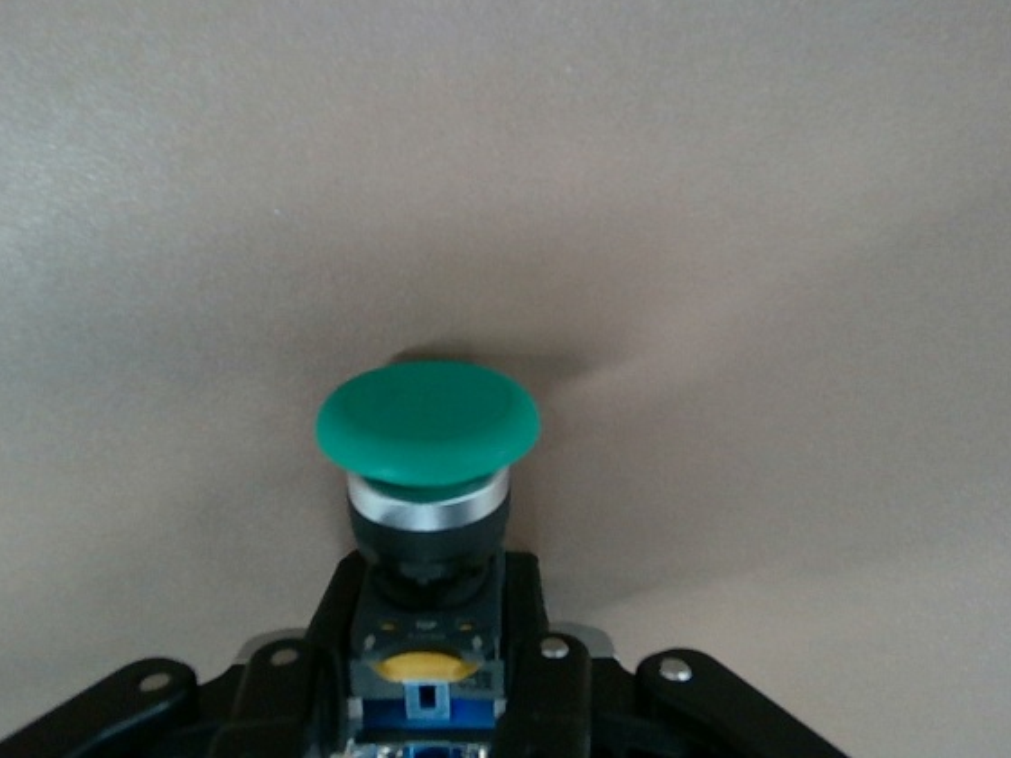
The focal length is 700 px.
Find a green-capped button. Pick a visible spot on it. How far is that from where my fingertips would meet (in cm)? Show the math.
Where the fingertips would meet: at (438, 597), depth ≈ 16.4 cm
Green-capped button: at (423, 425), depth ≈ 11.9 cm
Forward = object depth - fingertip depth = 11.9 - 16.4 = -4.5 cm
Right of the fingertips ≈ 0.0 cm
Down from the fingertips ≈ -4.7 cm
Straight-line distance = √(forward² + right² + down²) = √((-4.5)² + 0.0² + (-4.7)²) = 6.5 cm
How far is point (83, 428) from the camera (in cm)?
14.4
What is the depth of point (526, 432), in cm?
12.0
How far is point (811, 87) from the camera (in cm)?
12.1
